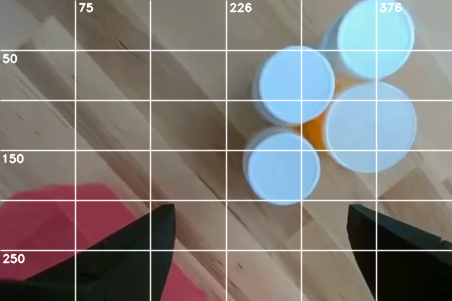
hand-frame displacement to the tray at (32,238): 6.6 in left, 3.0 in down, 3.6 in forward
